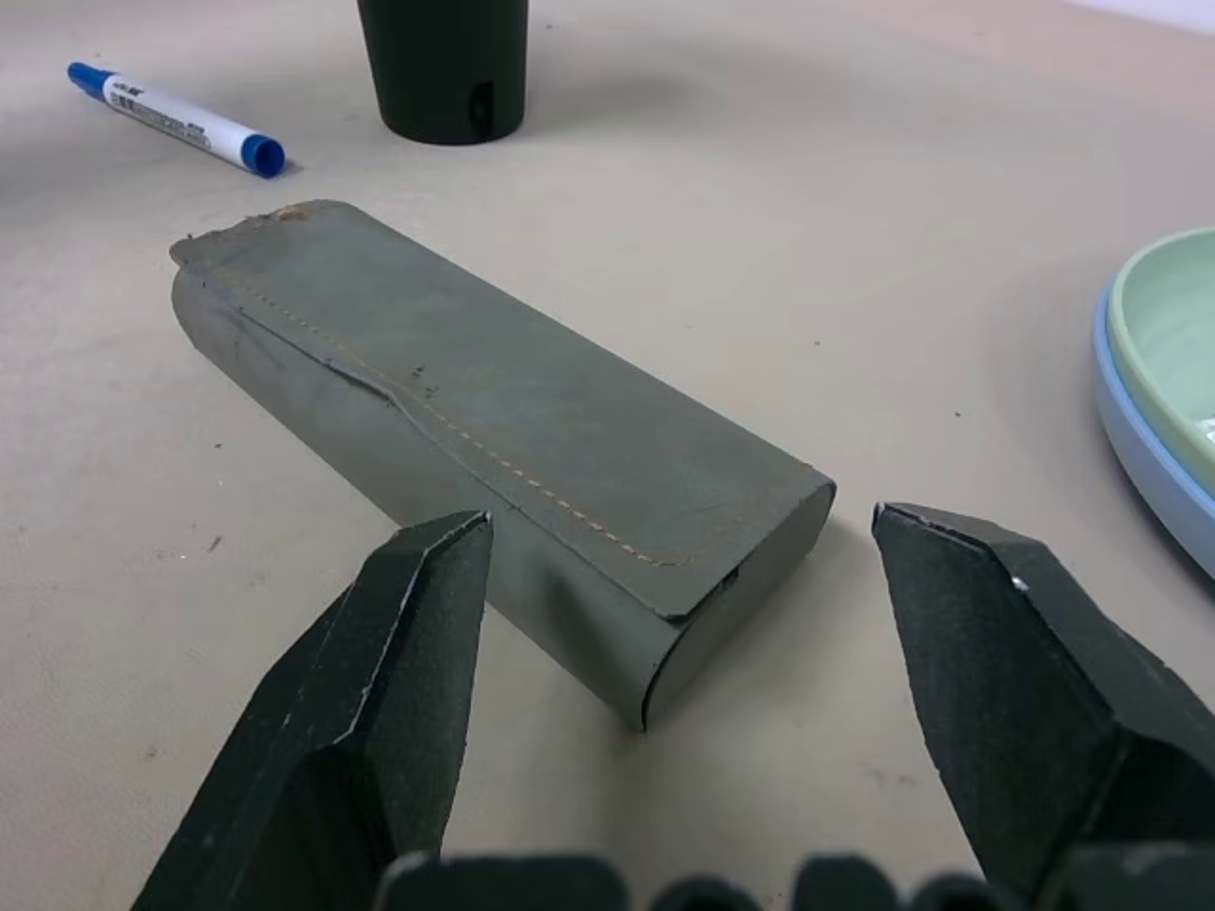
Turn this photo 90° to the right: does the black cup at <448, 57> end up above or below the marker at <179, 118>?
Below.
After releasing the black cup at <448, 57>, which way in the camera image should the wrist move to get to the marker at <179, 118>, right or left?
Left.
